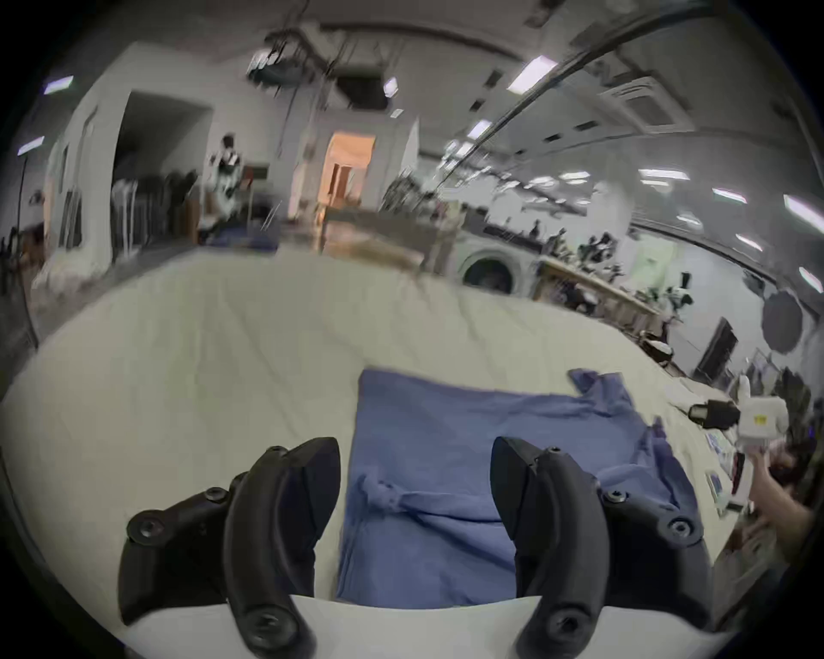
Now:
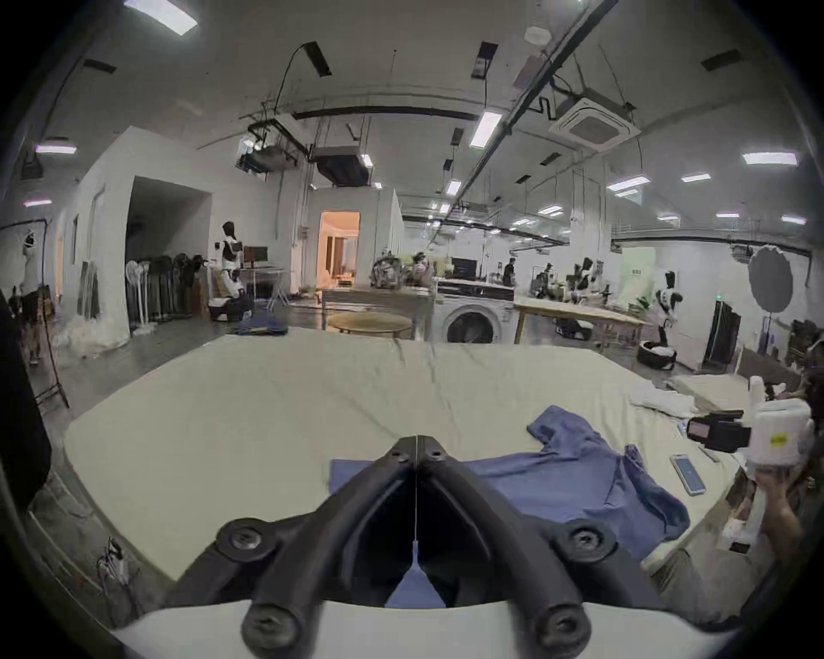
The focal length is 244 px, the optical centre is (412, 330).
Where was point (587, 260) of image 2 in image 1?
[606, 235]
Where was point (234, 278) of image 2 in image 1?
[228, 197]
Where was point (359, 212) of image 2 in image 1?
[374, 138]
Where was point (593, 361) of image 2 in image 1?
[622, 343]
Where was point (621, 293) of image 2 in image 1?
[631, 278]
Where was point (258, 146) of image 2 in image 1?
[272, 59]
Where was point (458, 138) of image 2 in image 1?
[494, 80]
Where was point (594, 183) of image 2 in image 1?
[627, 162]
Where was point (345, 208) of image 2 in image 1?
[359, 133]
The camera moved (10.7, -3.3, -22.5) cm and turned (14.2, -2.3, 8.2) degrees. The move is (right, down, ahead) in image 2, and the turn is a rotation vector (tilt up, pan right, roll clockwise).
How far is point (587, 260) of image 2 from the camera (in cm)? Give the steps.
In image 1: (606, 235)
Lens distortion: too large to triangulate
Depth by eye ~ 376.1 cm
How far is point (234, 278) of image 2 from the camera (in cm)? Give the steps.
In image 1: (228, 197)
Lens distortion: too large to triangulate
Depth by eye ~ 311.0 cm
